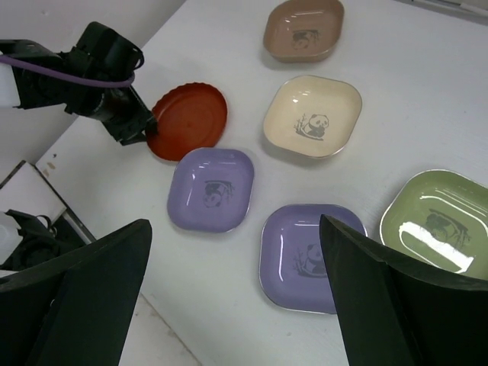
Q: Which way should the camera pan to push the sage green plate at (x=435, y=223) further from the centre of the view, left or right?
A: left
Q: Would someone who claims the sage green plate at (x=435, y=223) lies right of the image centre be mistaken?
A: no
